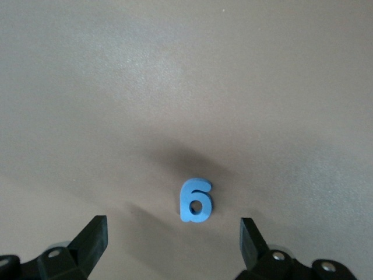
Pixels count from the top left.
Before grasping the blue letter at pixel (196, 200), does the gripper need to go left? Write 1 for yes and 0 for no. 0
